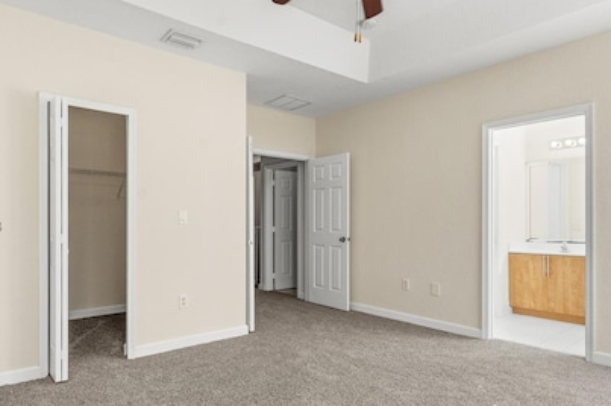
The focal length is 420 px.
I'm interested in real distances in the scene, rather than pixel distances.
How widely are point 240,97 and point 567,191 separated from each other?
4184 millimetres

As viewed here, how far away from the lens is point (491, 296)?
4.03 metres

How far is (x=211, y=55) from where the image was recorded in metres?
3.80

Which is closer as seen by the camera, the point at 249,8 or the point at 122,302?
the point at 249,8

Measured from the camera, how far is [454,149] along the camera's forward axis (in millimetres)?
4420

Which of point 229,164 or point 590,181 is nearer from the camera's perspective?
point 590,181

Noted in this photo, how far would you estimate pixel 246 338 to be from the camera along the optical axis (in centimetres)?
397

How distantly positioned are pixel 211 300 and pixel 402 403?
2061 millimetres

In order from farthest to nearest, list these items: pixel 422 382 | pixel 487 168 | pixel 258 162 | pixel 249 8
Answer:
pixel 258 162 → pixel 487 168 → pixel 249 8 → pixel 422 382

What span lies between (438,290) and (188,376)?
2.74m

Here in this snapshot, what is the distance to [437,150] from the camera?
15.0ft

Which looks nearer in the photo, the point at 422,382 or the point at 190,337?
the point at 422,382

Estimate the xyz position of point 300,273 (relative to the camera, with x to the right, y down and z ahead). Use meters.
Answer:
(-0.07, 1.05, 6.11)

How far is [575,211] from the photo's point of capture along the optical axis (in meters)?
5.27

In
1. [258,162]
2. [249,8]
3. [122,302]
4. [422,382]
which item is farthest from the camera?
[258,162]

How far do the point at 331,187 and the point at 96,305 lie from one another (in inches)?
130

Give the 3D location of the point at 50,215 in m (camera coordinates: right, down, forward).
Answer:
(-1.82, 0.10, 2.93)

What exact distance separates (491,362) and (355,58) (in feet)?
10.2

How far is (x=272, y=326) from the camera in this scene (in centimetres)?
444

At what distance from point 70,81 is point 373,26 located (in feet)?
8.81

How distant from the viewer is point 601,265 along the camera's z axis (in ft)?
11.1

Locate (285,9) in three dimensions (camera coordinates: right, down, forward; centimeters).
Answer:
(-18, -166, 374)

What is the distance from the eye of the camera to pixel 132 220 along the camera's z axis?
3.41 m
